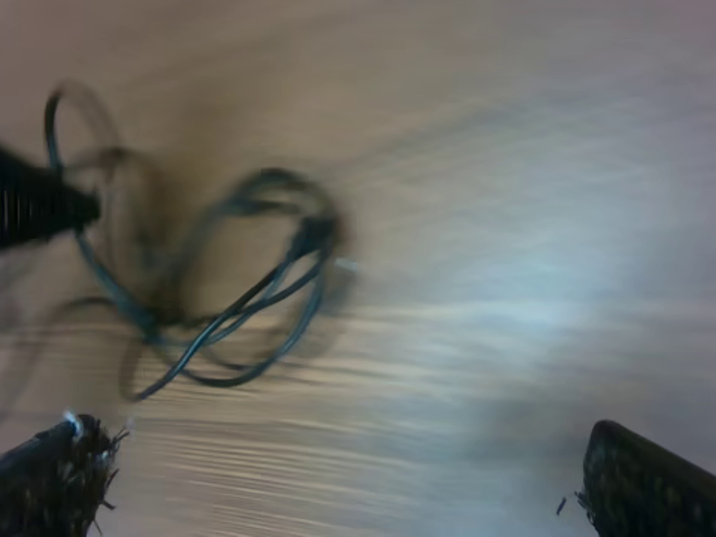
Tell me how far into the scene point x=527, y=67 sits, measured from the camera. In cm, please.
Close to 29.2cm.
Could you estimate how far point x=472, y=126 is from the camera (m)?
About 0.300m from the camera.
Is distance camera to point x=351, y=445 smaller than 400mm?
yes
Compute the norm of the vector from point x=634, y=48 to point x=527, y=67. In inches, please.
The distance is about 2.3in.
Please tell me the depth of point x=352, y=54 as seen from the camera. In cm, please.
33.9cm.
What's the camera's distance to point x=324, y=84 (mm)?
Approximately 345mm.
